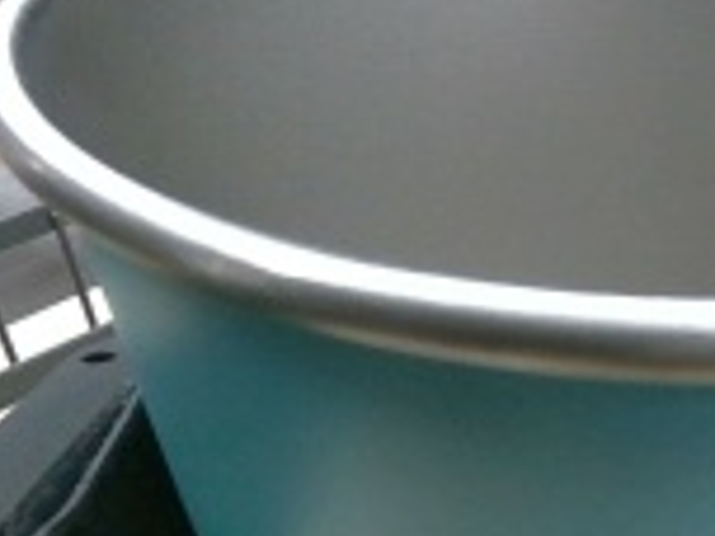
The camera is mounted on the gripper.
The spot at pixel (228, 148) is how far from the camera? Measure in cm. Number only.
9.8
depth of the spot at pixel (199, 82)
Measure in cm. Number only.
9.4
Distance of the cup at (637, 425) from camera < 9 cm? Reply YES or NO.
YES.
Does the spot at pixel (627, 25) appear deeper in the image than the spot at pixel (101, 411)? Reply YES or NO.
YES.
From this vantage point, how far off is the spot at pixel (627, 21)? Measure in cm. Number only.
11.3
